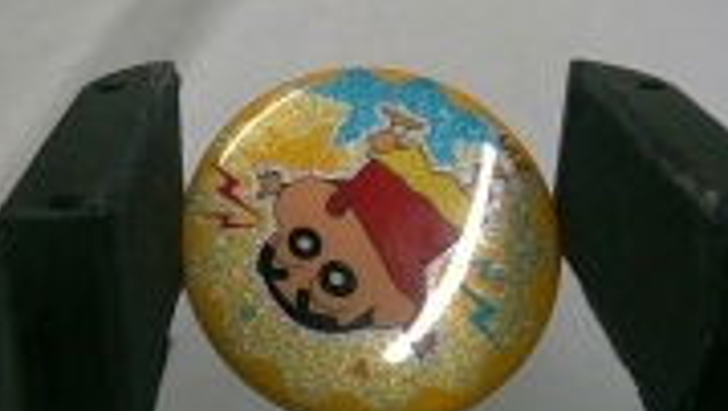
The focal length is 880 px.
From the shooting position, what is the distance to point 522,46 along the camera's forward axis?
171mm

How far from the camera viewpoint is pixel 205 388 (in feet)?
0.467

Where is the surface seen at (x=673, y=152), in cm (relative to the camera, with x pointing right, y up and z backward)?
(3.0, 0.5, -8.7)

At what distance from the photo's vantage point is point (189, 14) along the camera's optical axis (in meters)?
0.182

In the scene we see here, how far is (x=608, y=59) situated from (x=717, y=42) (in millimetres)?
21

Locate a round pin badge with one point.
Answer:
(372, 254)

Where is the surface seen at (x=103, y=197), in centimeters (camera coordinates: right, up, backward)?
(-2.3, 0.1, -7.8)

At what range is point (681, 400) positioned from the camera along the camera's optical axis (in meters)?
0.085

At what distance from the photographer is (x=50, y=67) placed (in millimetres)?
178

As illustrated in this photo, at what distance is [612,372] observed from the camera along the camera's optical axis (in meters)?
0.139

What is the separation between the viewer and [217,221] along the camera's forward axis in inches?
4.02

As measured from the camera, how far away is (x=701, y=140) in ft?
0.295

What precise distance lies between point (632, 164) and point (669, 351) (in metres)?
0.019
